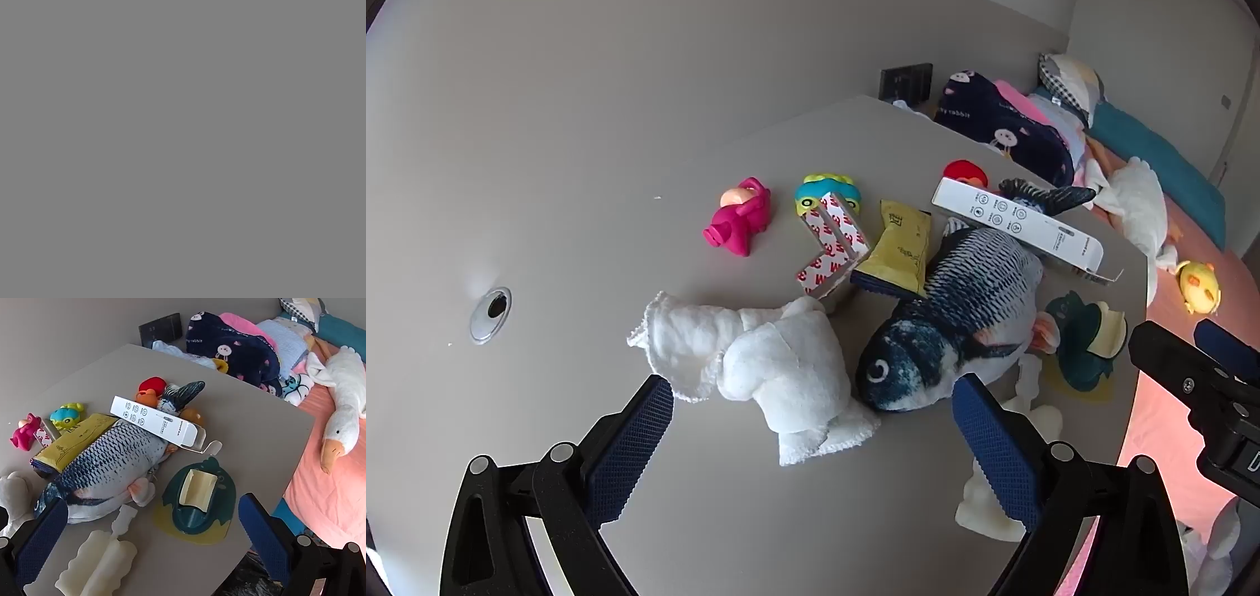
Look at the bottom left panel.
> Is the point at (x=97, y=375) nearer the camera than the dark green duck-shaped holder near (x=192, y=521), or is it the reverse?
the dark green duck-shaped holder near (x=192, y=521)
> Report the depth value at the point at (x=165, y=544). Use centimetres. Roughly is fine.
about 19 cm
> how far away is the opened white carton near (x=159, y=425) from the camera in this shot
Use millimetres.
about 221 mm
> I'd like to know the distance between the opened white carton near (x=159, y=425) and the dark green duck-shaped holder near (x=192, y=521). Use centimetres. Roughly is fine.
about 11 cm
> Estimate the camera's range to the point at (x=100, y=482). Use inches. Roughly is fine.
about 8 in
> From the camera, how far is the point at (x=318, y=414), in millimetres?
about 689 mm
